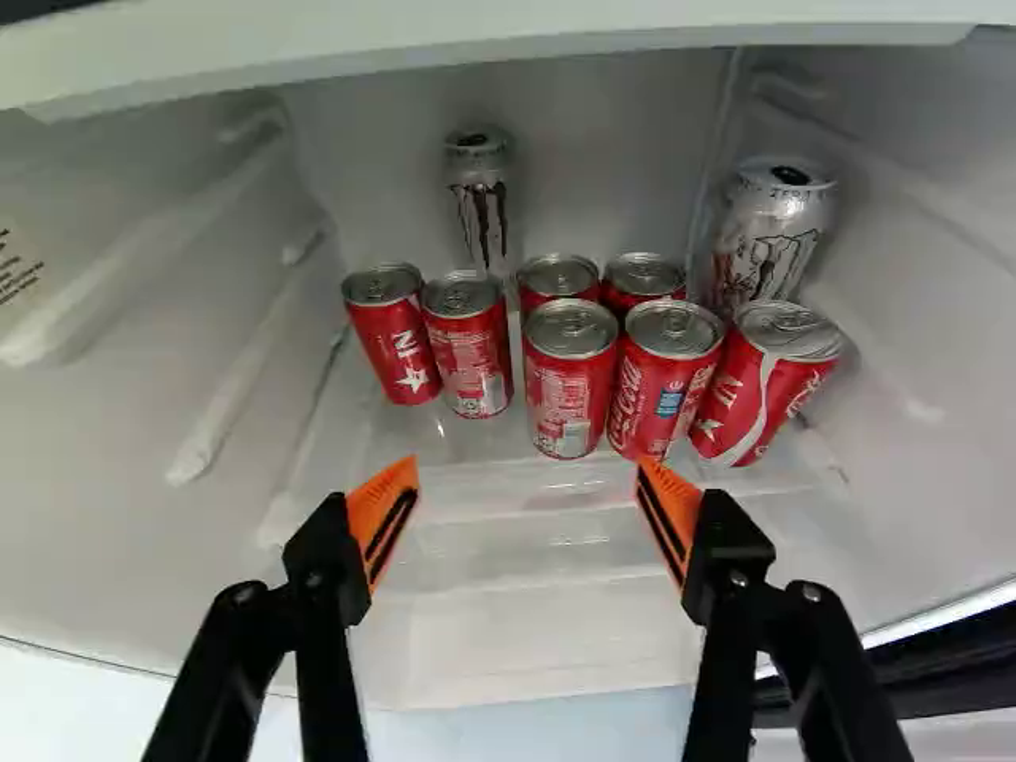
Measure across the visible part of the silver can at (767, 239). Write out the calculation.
Actual span ≈ 5.6 cm
Edges: (721, 228), (813, 251)
Span in pixels = √((813 − 721)² + (251 − 228)²) = 95 px
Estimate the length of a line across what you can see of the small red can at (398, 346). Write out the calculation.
Actual span ≈ 10.8 cm
Edges: (377, 268), (415, 404)
Span in pixels = √((415 − 377)² + (404 − 268)²) = 141 px
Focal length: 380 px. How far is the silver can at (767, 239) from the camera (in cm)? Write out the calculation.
Depth = focal length × actual span / span in pixels = 380 × 5.6 / 95 = 22.4 cm
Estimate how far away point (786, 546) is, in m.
0.327
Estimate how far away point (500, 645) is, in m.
0.523
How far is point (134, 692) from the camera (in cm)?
17.6
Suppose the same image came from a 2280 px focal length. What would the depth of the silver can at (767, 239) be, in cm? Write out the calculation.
Depth = focal length × actual span / span in pixels = 2280 × 5.6 / 95 = 134.4 cm
